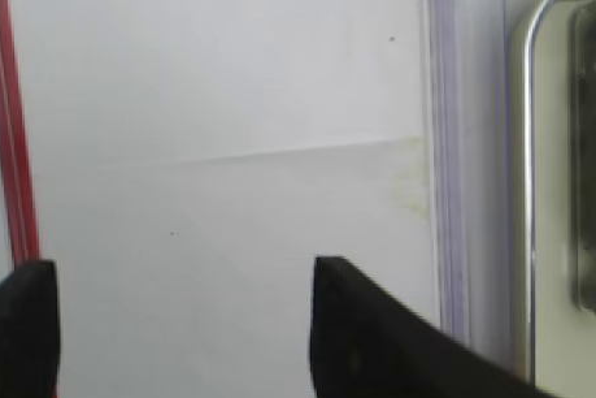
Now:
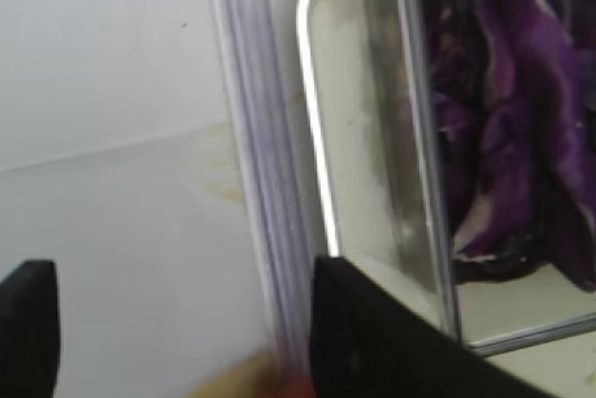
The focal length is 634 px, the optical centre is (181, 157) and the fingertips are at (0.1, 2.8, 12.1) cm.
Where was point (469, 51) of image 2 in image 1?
out of view
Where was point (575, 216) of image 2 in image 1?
out of view
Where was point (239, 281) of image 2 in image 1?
[414, 293]
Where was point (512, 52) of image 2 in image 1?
out of view
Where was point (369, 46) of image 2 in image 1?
[569, 80]
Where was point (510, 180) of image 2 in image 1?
out of view
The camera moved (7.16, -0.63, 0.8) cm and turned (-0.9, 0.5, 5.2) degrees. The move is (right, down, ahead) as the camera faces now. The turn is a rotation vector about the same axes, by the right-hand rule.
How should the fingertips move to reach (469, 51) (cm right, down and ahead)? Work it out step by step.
In image 1: out of view, so can't triangulate
Depth by eye ≈ 21.6 cm
Right of the camera = (x - centre x) × depth / focal length = (469 - 181) × 21.6 / 634 = 9.8 cm
Down from the camera = (y - centre y) × depth / focal length = (51 - 157) × 21.6 / 634 = -3.6 cm
Offset = (right, down, depth) - fingertips = (9.8, -3.6, 21.6) - (0.1, 2.8, 12.1) = (9.7, -6.4, 9.5) cm
If I closed now, would that point be between the fingertips? no
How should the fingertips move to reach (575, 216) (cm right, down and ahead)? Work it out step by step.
In image 1: out of view, so can't triangulate
Depth by eye ≈ 20.7 cm
Right of the camera ≈ 12.7 cm
Down from the camera ≈ 1.9 cm
Offset = (right, down, depth) - fingertips = (12.7, 1.9, 20.7) - (0.1, 2.8, 12.1) = (12.6, -0.9, 8.6) cm
If I closed now, would that point be between the fingertips? no
